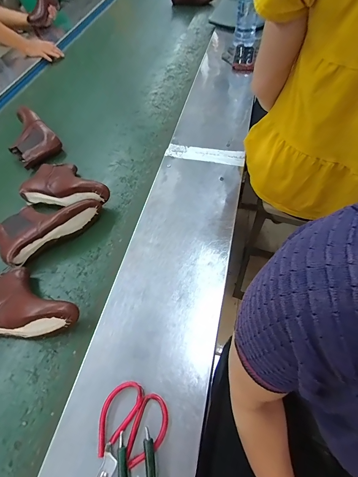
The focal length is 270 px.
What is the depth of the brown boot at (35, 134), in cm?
87.4
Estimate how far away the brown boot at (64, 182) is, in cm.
73.8
